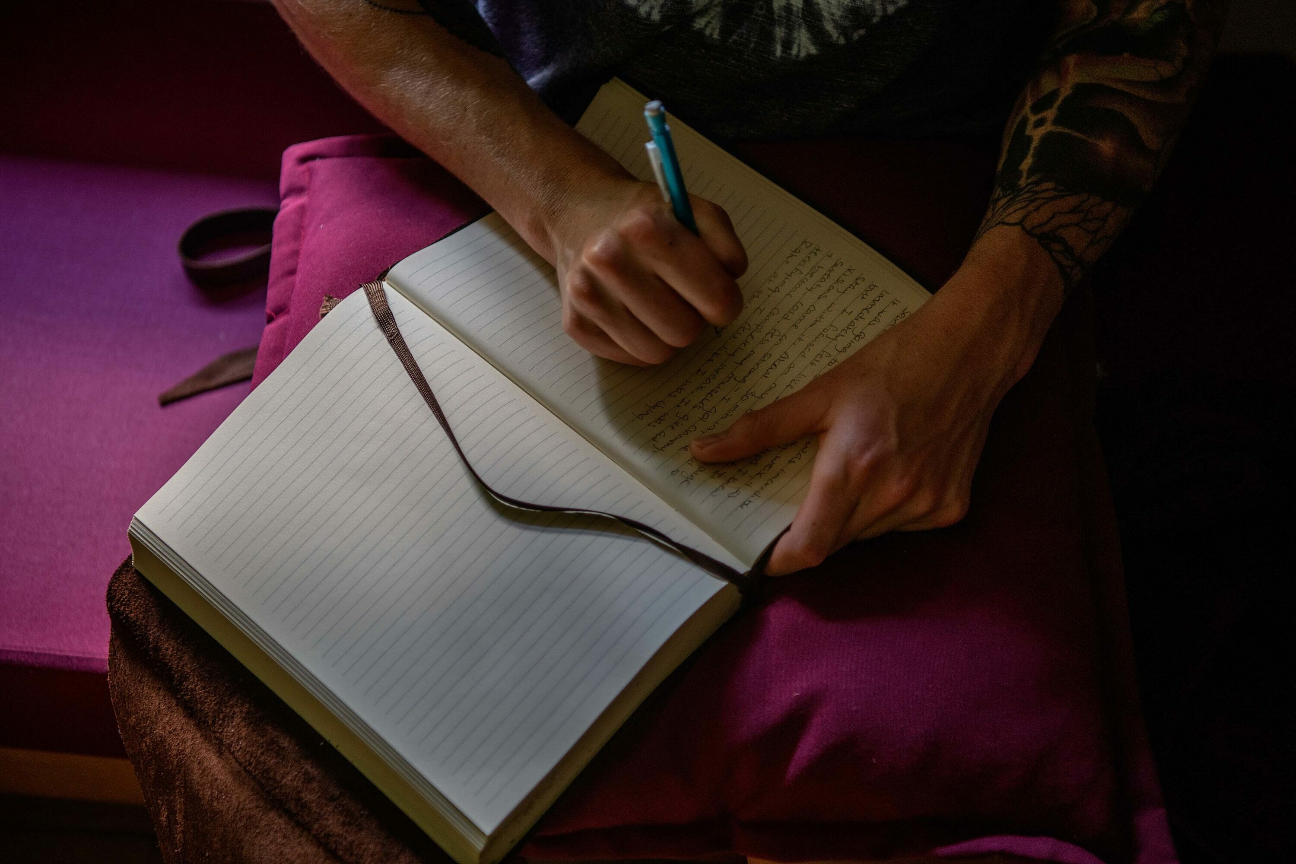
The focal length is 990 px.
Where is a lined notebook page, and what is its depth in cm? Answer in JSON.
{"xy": [432, 556], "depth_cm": 46.5}
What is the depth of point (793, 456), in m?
0.501
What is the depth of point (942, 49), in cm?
62.0
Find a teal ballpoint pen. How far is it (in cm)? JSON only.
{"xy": [669, 163], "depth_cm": 46.4}
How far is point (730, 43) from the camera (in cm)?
62.6
